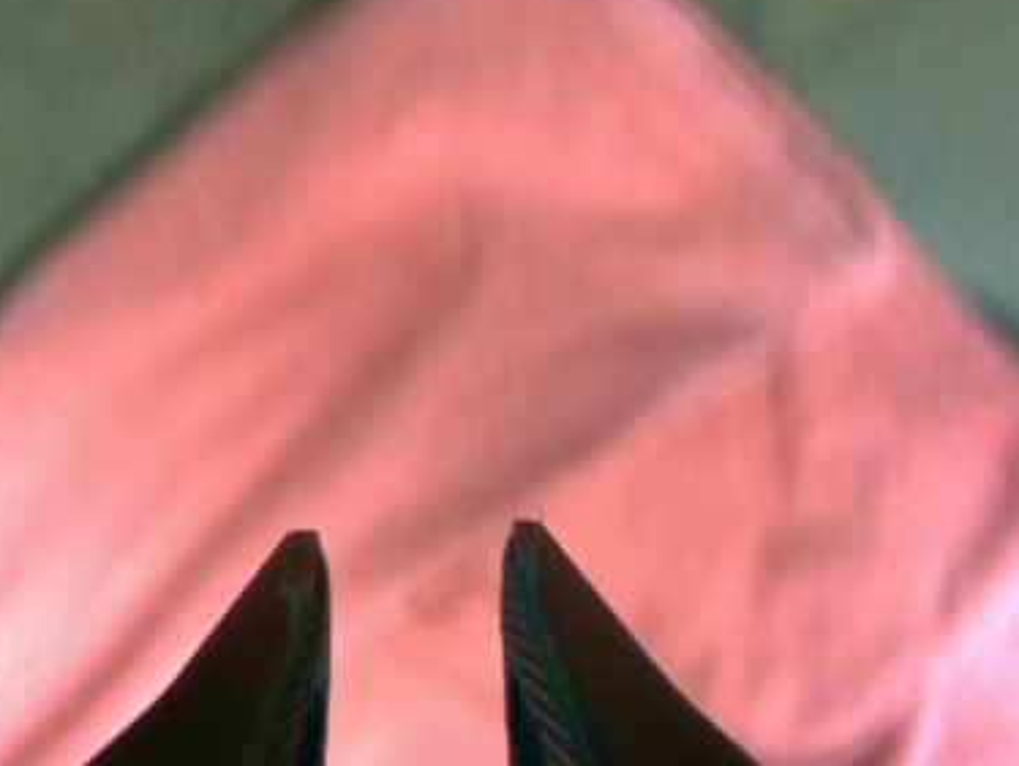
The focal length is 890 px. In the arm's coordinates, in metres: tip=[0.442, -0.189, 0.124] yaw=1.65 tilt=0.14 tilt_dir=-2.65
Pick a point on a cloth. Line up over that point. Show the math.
Cloth: at (505, 279)
Where the gripper would land: (442, 257)
Gap right in the image ≈ 0.016 m
Gap up in the image ≈ -0.005 m
Image right, in the arm's axes = (cos(yaw), sin(yaw)) = (cos(1.65), sin(1.65)) = (-0.079, 0.997)
Image up, in the arm's axes = (-sin(yaw), cos(yaw)) = (-0.997, -0.079)
Move = gap right × image right + gap up × image up = 0.016 × (-0.079, 0.997) + (-0.005) × (-0.997, -0.079) = (0.004, 0.016) m
New position = tip + move = (0.442, -0.189) + (0.004, 0.016) = (0.446, -0.173) m
Distance to move = √(0.004² + 0.016²) = 0.016 m
Already lined up (within 0.02 m)? 0.016 < 0.02, so yes
